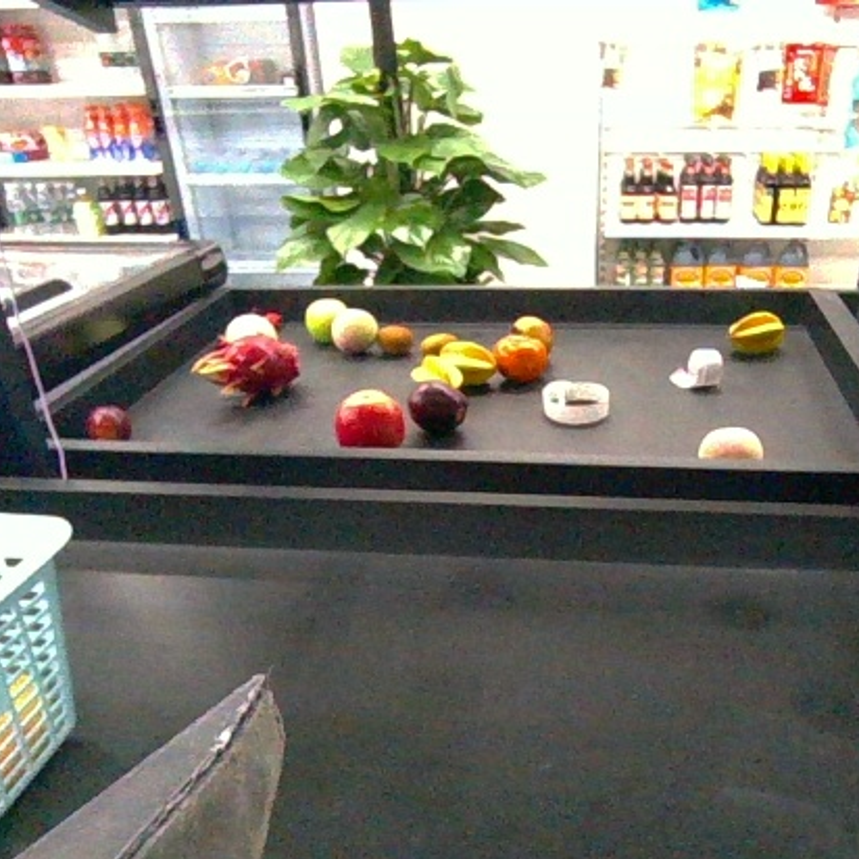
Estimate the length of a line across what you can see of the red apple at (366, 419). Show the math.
True size ≈ 8.8 cm
Opposite edges: (336, 419), (403, 419)
Size in the image = 403 - 336 = 67 px
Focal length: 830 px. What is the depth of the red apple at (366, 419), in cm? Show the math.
Depth = focal length * true size / size in the image = 830 * 8.8 / 67 = 109.0 cm
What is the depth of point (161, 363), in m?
1.36
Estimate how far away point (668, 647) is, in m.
0.79
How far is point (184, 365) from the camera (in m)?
1.43
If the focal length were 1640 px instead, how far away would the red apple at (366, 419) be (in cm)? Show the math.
Depth = focal length * true size / size in the image = 1640 * 8.8 / 67 = 215.4 cm
